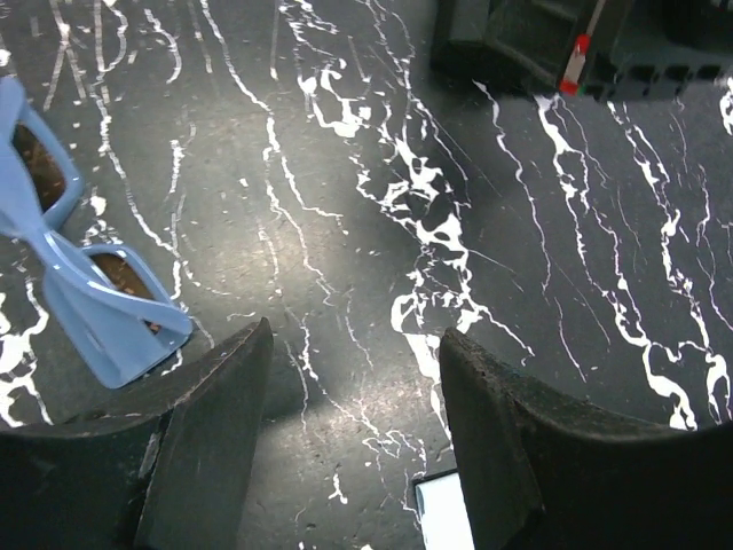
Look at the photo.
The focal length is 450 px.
Q1. Tell me how far it is between the case at (491, 40) and the surface at (469, 478). [mm] Use a full sentence.
A1. From the case at (491, 40) to the surface at (469, 478) it is 207 mm.

Q2. What's the camera depth reading for the case at (491, 40)? [mm] Use a full sentence.
A2. The case at (491, 40) lies at roughly 224 mm from the camera.

Q3. Measure how far the surface at (241, 34) and the blue sunglasses at (85, 292) are from each other. [mm] Use a full sentence.
A3. Taking depth into account, the surface at (241, 34) and the blue sunglasses at (85, 292) are 156 mm apart.

Q4. Which one is closer to the lens, the surface at (393, 185) or the blue sunglasses at (85, 292), in this image? Use a full sentence.
A4. The surface at (393, 185) and the blue sunglasses at (85, 292) differ in depth, and the closer of them is the blue sunglasses at (85, 292).

Q5. Now determine: the surface at (115, 303) or the surface at (241, 34), which is farther from the camera? Use a full sentence.
A5. Comparing the surface at (115, 303) with the surface at (241, 34), the object at greater depth is the surface at (241, 34).

Q6. How far is the surface at (103, 214) from where the picture was taken? [mm] Use a full sentence.
A6. The depth of the surface at (103, 214) is 215 mm.

Q7. What distance separates the surface at (469, 478) from the camera? [mm] Use a full sentence.
A7. The camera depth at the surface at (469, 478) is 108 mm.

Q8. Given the surface at (529, 154) and the surface at (514, 427), return the one closer to the camera. Use a full sentence.
A8. Weighing the surface at (529, 154) against the surface at (514, 427) for camera distance, the nearer is the surface at (514, 427).

